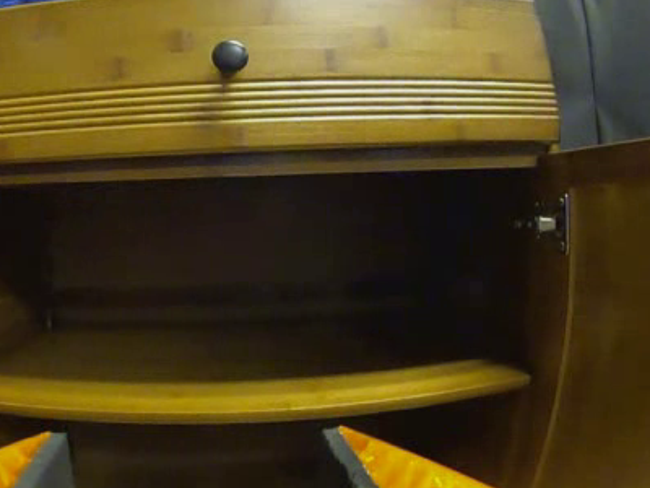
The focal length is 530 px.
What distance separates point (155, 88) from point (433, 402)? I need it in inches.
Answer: 14
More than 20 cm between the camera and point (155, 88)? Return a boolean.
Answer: True
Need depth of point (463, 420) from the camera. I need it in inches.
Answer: 23
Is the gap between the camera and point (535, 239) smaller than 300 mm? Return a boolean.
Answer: False
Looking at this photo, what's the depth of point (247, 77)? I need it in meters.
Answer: 0.37
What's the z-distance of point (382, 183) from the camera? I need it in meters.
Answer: 0.81
